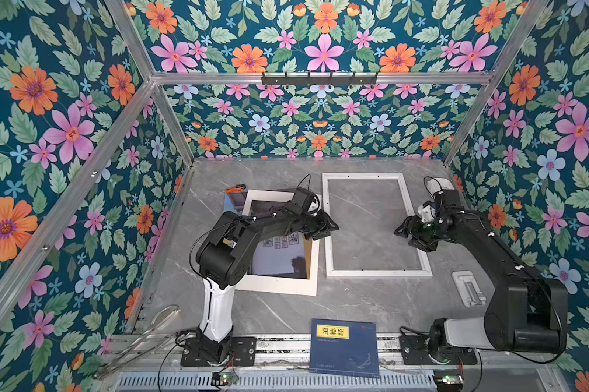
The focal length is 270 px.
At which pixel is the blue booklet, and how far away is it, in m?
(338, 346), 0.754 m
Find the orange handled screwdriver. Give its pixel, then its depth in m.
(238, 187), 1.098 m
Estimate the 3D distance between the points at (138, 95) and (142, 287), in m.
0.642
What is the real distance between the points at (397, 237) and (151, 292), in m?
0.857
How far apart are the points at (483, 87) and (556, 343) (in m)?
0.850
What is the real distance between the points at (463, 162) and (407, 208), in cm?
36.3
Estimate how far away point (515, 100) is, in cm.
87.0
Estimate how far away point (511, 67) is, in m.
0.890
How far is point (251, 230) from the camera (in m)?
0.543
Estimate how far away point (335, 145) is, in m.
1.205
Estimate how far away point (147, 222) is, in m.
0.963
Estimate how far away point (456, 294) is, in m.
0.855
